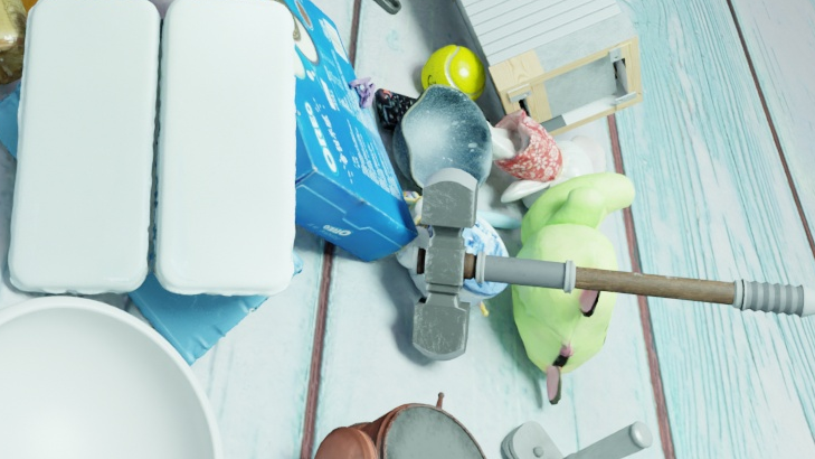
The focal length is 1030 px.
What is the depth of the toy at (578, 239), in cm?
92.9
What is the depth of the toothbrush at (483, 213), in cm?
98.2
